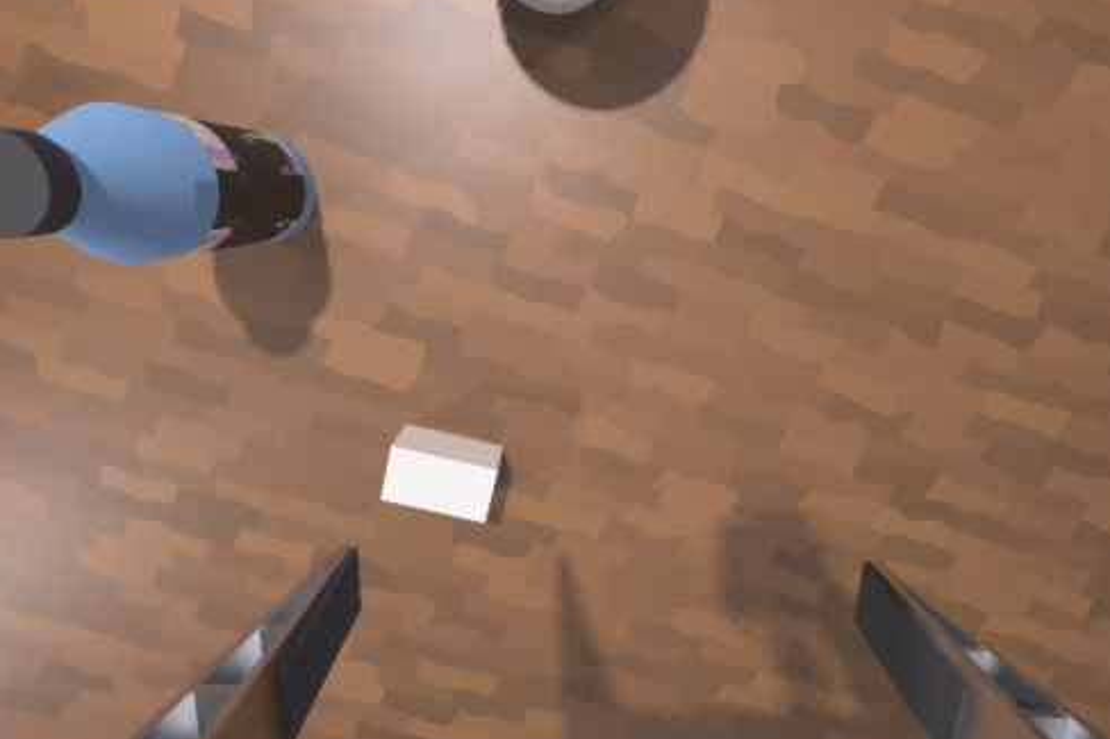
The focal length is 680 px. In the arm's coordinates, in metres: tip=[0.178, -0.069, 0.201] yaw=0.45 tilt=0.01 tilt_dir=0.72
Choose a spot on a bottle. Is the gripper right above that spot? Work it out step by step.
Bottle: pixel (128, 183)
Going straight down, the gripper lands at: (579, 340)
Gap right in the picture ≈ -0.149 m
Gap up in the picture ≈ 0.078 m
Picture right, in the arm's axes = (cos(yaw), sin(yaw)) = (cos(0.45), sin(0.45)) = (0.900, 0.435)
Picture up, in the arm's axes = (-sin(yaw), cos(yaw)) = (-0.435, 0.900)
Move = gap right × picture right + gap up × picture up = -0.149 × (0.900, 0.435) + 0.078 × (-0.435, 0.900) = (-0.168, 0.005) m
New position = tip + move = (0.178, -0.069) + (-0.168, 0.005) = (0.010, -0.064) m
Distance to move = √((-0.168)² + 0.005²) = 0.168 m
Lined up (within 0.02 m)? 0.168 ≥ 0.02, so no
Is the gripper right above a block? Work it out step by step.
Block: pixel (442, 471)
Going straight down, the gripper lands at: (579, 340)
Gap right in the picture ≈ -0.071 m
Gap up in the picture ≈ -0.064 m
Picture right, in the arm's axes = (cos(yaw), sin(yaw)) = (cos(0.45), sin(0.45)) = (0.900, 0.435)
Picture up, in the arm's axes = (-sin(yaw), cos(yaw)) = (-0.435, 0.900)
Move = gap right × picture right + gap up × picture up = -0.071 × (0.900, 0.435) + (-0.064) × (-0.435, 0.900) = (-0.036, -0.088) m
New position = tip + move = (0.178, -0.069) + (-0.036, -0.088) = (0.142, -0.157) m
Distance to move = √((-0.036)² + (-0.088)²) = 0.095 m
Lined up (within 0.02 m)? 0.095 ≥ 0.02, so no
